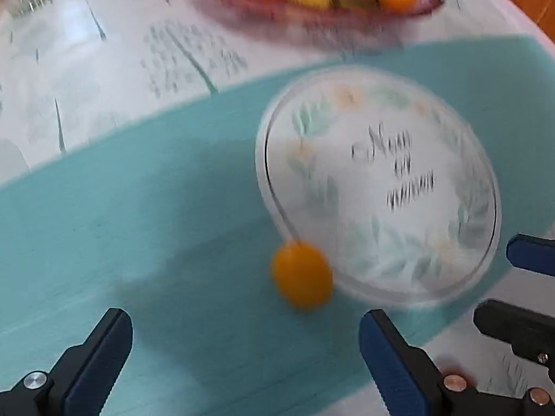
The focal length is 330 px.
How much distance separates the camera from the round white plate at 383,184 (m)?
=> ~0.214m
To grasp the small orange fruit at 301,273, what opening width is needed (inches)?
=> ~1.2in
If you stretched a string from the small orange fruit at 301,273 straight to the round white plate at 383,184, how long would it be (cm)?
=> ~10.0cm
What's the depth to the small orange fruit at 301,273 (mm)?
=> ~164mm
